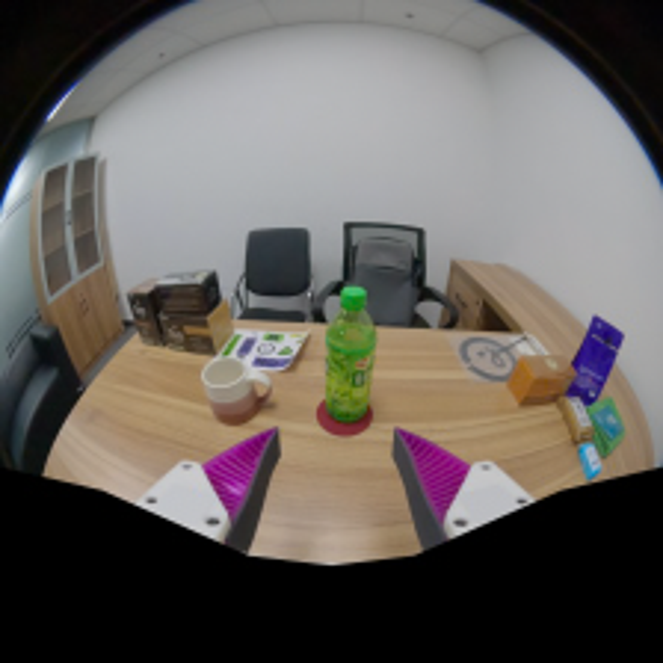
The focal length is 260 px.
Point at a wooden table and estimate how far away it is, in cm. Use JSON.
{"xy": [149, 439], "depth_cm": 31.4}
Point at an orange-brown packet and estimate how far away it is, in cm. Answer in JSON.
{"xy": [537, 374], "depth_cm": 34.6}
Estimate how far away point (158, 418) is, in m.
0.35
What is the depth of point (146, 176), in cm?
128.6
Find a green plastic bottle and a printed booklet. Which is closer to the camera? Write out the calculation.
Green plastic bottle: pixel (350, 359), depth ≈ 31.6 cm
Printed booklet: pixel (264, 347), depth ≈ 54.6 cm
Depths: 31.6 < 54.6
Answer: green plastic bottle
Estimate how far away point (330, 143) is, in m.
1.24
